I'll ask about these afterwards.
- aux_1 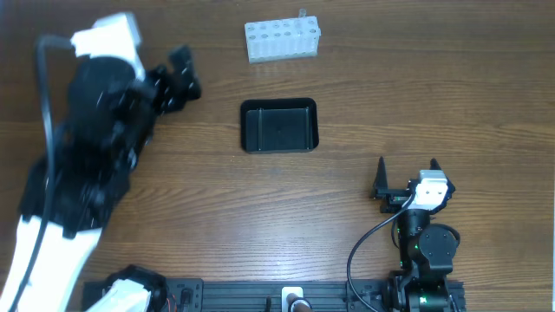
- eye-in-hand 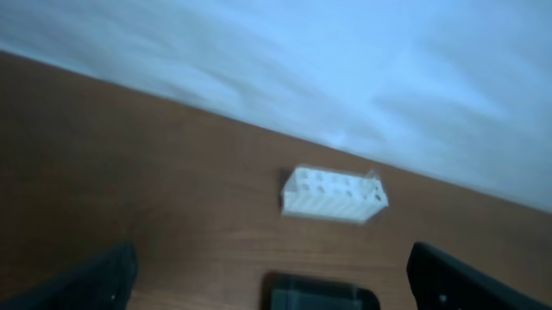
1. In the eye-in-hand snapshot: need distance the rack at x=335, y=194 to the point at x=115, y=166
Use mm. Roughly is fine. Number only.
399
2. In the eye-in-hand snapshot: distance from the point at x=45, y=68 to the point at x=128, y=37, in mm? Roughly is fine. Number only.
215
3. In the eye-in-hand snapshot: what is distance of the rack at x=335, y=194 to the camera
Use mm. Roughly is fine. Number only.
503
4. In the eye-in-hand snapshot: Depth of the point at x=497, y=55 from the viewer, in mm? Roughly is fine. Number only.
469
